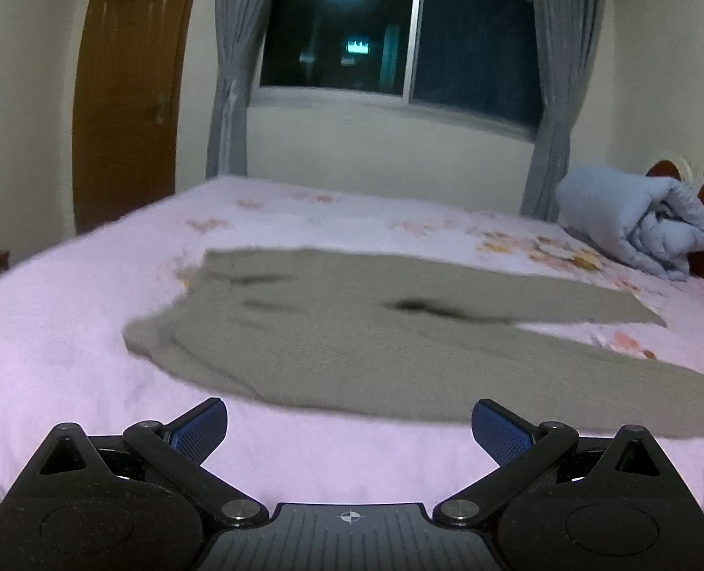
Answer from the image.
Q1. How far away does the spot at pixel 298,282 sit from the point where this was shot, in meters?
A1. 0.486 meters.

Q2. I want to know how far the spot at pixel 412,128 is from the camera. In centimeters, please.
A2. 179.8 centimeters.

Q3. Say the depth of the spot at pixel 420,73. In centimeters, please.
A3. 173.6 centimeters.

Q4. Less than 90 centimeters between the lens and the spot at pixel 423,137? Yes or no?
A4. No.

